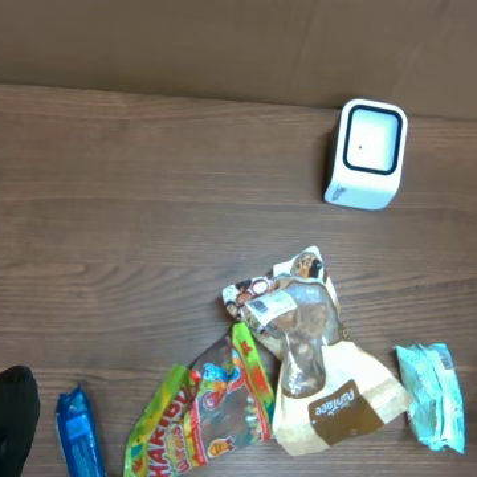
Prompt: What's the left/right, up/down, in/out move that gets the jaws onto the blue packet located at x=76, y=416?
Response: left: 18.5 centimetres, then down: 27.7 centimetres, then forward: 23.7 centimetres

